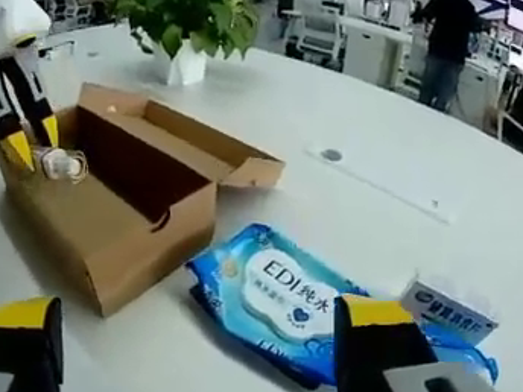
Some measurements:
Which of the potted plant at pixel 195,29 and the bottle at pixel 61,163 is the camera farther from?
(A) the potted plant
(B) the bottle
A

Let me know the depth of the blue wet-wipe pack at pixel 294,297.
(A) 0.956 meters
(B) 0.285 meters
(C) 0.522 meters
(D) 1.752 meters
B

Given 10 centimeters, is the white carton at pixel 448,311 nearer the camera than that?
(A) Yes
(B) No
B

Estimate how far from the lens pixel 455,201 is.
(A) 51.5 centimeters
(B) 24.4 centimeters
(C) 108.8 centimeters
A

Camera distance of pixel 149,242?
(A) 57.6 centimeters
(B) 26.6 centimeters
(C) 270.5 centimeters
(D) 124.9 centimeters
B

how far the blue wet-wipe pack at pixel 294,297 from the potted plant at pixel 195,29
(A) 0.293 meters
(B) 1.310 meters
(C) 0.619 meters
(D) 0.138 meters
C

